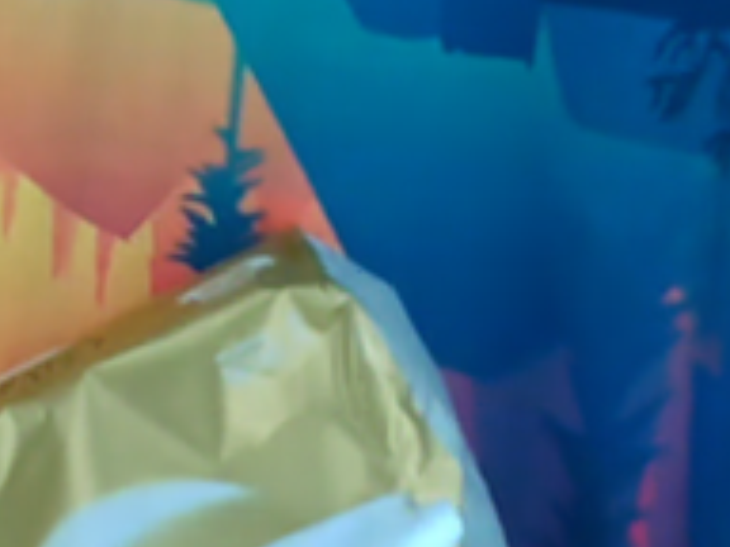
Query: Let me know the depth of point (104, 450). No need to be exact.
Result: ~30 centimeters
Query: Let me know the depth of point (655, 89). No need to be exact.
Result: ~36 centimeters
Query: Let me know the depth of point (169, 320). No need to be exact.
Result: ~31 centimeters
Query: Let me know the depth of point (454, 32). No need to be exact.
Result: ~35 centimeters
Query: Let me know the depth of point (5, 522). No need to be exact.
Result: ~31 centimeters
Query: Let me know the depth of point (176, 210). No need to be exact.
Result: ~35 centimeters
